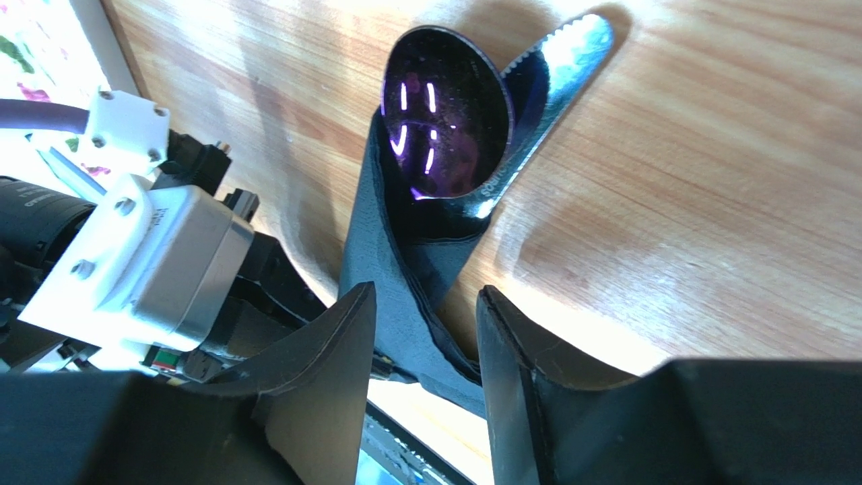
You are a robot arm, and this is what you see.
1. If the gripper drifted off the napkin roll seen at 400,258 and ended up over the silver serrated utensil seen at 563,52, which way did it drift, left or right?
Right.
2. To keep a tool well away from the silver serrated utensil seen at 563,52, on which side of the napkin roll seen at 400,258 should it wait, right or left in the image?
Left.
3. Would the napkin roll seen at 400,258 need a longer hook than the silver serrated utensil seen at 563,52 to pull it in to the camera?
Yes.
4. Reading the image from its top edge downward, does the napkin roll seen at 400,258 come after the purple-tinted spoon seen at 445,111?
Yes.
